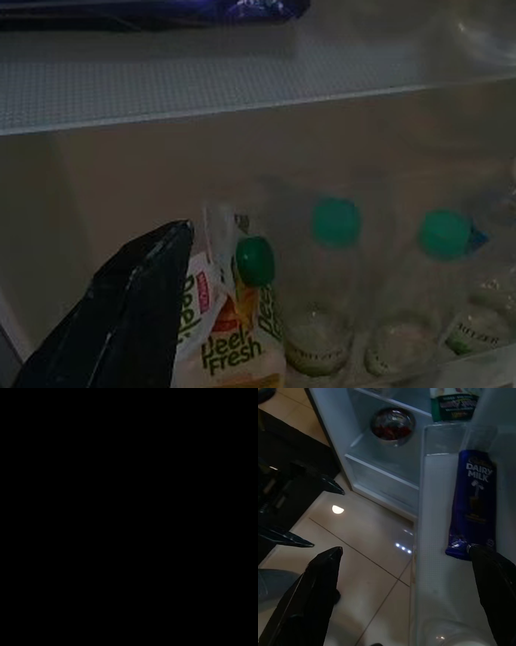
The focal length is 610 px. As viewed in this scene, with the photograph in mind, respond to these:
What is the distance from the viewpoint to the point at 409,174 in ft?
1.323

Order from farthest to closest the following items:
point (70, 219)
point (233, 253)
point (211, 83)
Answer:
point (70, 219), point (233, 253), point (211, 83)

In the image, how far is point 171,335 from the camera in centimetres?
10.3

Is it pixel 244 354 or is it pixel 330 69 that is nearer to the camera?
pixel 330 69

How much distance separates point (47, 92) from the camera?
0.232 m

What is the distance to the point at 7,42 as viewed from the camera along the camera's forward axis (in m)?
0.255

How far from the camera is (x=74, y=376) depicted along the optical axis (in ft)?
0.243

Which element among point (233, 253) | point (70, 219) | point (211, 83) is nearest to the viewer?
point (211, 83)

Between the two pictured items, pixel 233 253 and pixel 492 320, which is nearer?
pixel 233 253

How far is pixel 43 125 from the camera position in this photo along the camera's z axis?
0.717 ft

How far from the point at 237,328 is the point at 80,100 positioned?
0.585ft

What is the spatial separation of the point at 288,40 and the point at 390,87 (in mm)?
50

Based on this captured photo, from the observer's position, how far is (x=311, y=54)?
0.833 feet

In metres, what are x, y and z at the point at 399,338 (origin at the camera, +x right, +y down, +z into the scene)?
(0.106, 0.107, 0.444)

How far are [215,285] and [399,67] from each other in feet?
0.533

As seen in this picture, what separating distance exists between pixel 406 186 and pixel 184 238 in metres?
0.312

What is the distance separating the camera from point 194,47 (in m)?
0.257

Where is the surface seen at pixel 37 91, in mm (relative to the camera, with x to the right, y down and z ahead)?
(-80, -38, 232)

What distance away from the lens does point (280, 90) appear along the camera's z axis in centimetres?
23.7

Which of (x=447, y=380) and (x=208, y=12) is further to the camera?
(x=447, y=380)

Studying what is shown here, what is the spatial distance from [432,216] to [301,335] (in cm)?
13.3

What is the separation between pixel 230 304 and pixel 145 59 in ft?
0.506

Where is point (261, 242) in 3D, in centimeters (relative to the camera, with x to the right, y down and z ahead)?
(0.3, 2.9, 36.0)
